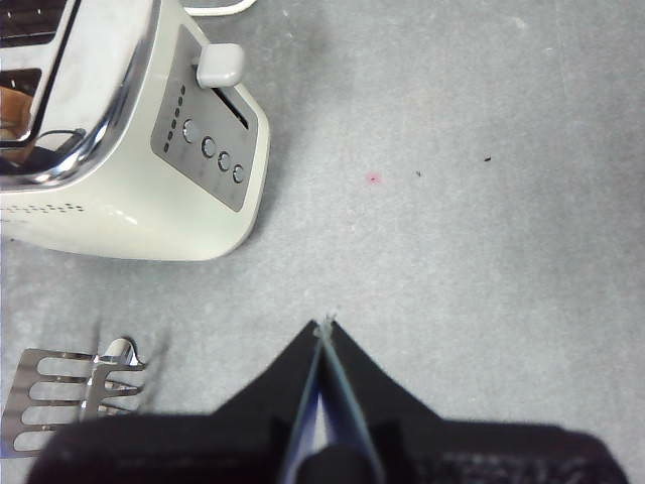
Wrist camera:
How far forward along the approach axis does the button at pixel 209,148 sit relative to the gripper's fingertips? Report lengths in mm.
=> 181 mm.
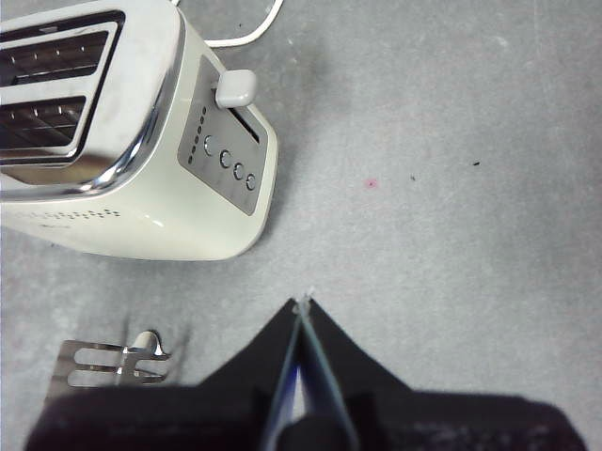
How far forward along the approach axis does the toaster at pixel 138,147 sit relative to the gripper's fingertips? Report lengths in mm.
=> 129 mm.
